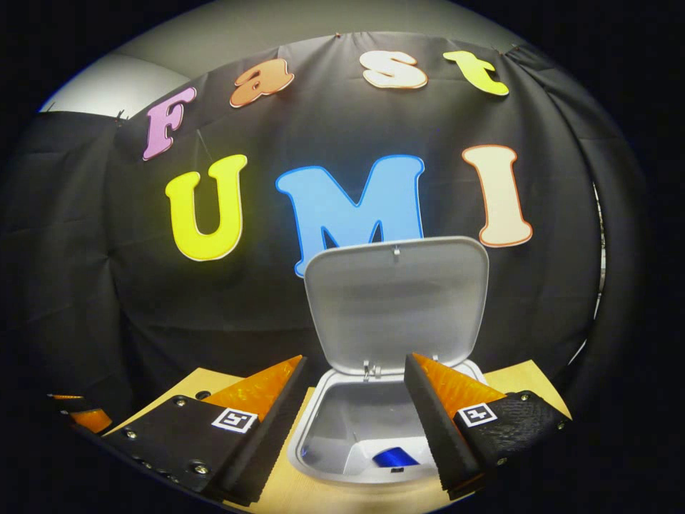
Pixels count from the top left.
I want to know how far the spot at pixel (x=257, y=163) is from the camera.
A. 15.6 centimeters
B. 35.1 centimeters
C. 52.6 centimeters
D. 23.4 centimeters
C

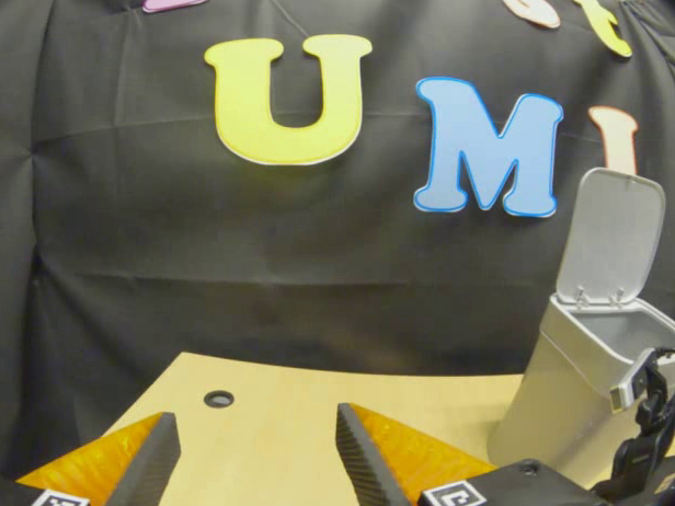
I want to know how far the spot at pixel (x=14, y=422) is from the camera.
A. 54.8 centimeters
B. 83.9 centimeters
A

